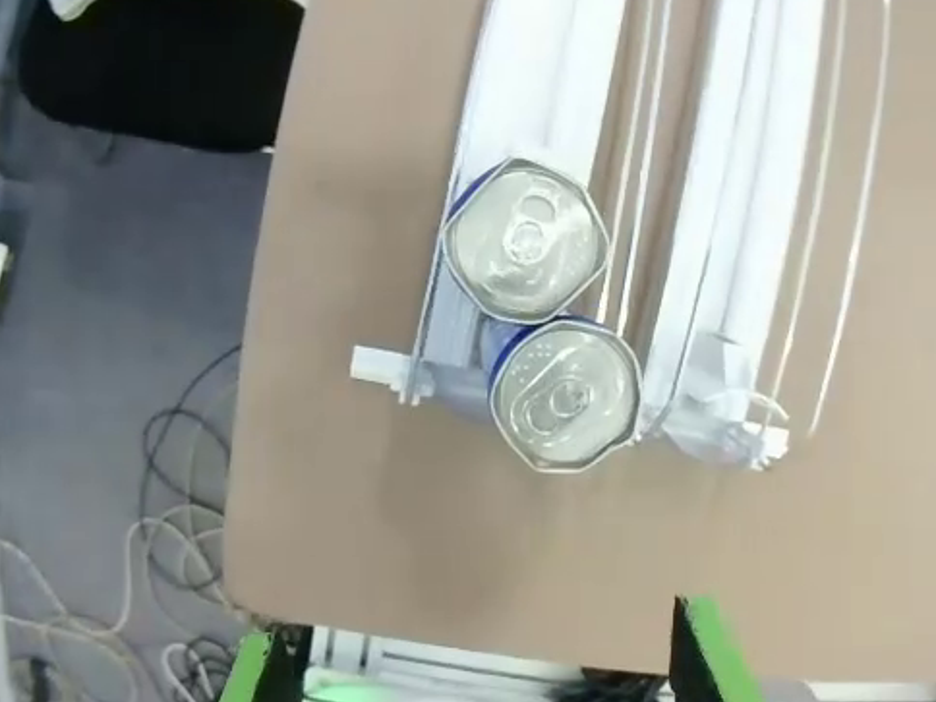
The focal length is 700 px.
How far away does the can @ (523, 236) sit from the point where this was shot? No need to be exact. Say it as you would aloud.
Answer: Eight inches.
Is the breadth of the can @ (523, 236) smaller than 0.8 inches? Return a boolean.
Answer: False
